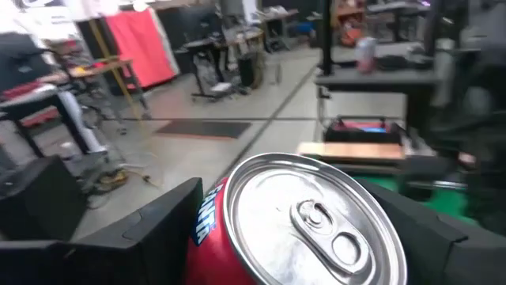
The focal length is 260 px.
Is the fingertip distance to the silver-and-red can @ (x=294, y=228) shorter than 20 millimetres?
no
